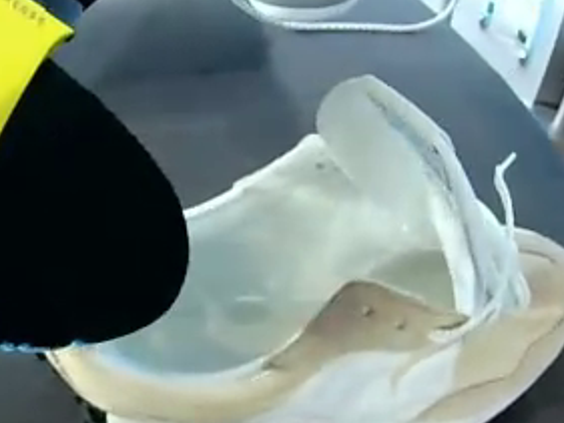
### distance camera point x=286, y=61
17.7 in.

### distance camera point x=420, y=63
18.7 in.

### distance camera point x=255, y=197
6.9 in.

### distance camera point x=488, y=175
13.6 in.

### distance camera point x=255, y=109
15.0 in.

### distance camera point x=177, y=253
4.6 in.

